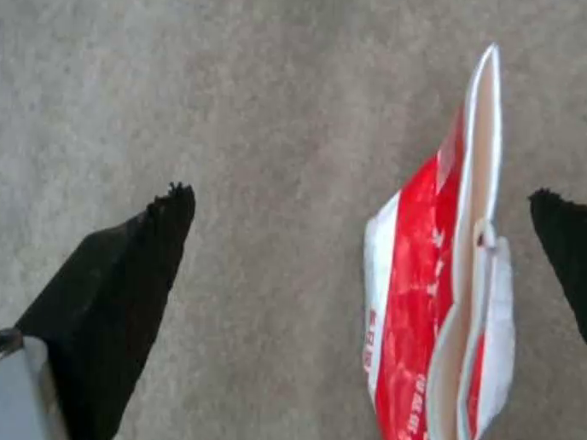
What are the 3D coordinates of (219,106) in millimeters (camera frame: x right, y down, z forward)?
(-51, -61, 297)

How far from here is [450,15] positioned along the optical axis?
0.262m

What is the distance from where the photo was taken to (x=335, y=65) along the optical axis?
0.277 metres

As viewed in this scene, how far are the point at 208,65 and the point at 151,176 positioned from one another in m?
0.072

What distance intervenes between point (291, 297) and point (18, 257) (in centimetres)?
21.1

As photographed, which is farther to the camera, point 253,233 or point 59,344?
point 253,233

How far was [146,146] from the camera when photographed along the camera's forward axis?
0.309 metres

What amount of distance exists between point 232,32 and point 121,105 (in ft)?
0.306

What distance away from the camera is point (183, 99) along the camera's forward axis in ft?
1.002

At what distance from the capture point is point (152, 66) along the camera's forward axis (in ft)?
1.039

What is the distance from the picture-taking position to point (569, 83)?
0.237 m

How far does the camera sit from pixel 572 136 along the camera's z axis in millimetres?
233

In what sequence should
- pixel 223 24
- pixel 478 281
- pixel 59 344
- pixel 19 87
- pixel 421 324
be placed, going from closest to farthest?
pixel 59 344 → pixel 478 281 → pixel 421 324 → pixel 223 24 → pixel 19 87

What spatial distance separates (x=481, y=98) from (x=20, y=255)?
32.6cm

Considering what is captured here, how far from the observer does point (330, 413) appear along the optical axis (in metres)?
0.250

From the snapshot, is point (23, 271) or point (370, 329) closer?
point (370, 329)

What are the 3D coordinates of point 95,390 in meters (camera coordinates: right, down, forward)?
(-0.036, 0.023, 0.079)

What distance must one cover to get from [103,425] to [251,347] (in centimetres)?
19.0

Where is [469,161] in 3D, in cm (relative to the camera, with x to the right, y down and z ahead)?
(7.5, -1.9, 16.9)

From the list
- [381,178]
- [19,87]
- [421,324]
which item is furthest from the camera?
[19,87]

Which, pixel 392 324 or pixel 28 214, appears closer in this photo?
pixel 392 324

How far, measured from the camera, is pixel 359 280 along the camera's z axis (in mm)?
255

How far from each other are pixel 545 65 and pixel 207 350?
25.3 cm
